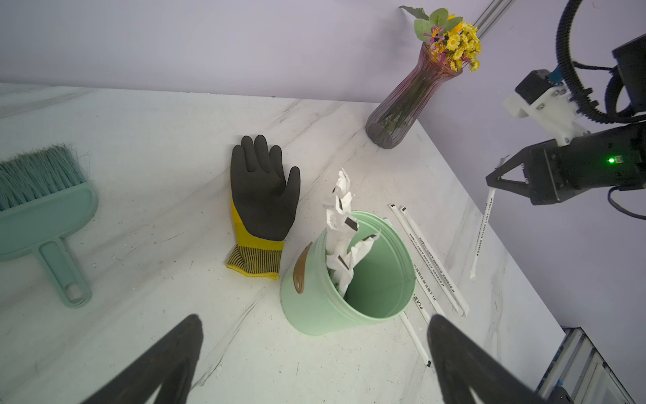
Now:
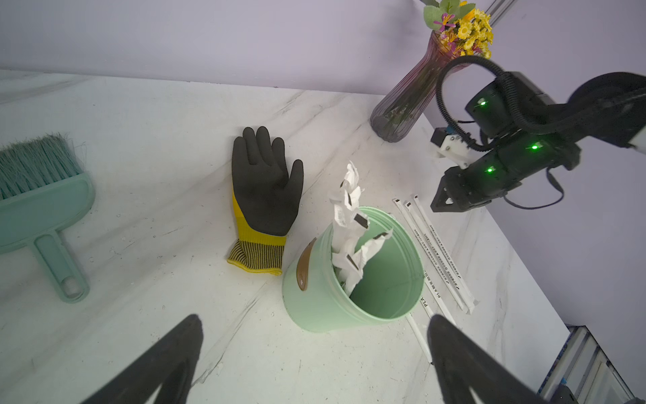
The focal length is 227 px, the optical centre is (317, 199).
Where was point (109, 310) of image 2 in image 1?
[111, 314]
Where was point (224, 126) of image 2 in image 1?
[223, 135]
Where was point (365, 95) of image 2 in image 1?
[360, 103]
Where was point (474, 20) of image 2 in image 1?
[462, 32]
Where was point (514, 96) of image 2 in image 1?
moved
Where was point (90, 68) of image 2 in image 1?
[93, 80]
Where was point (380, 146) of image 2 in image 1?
[375, 153]
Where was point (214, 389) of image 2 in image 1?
[213, 392]
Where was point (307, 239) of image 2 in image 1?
[304, 244]
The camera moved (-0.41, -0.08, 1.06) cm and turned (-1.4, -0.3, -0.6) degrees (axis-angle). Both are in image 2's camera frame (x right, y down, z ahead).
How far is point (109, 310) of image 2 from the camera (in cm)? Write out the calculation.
Same point in image 1: (111, 314)
Lens distortion: small, but non-square pixels can throw off triangulation
Depth by eye ≈ 24.0 cm
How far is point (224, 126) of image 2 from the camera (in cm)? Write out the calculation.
Same point in image 1: (223, 135)
Lens distortion: small
With the camera's turn undone = (223, 135) rotated by (1.4, 0.3, 0.6) degrees = (224, 128)
Parallax in y = 128 − 126 = 2 px, too small to triangulate
Depth by eye ≈ 40.6 cm
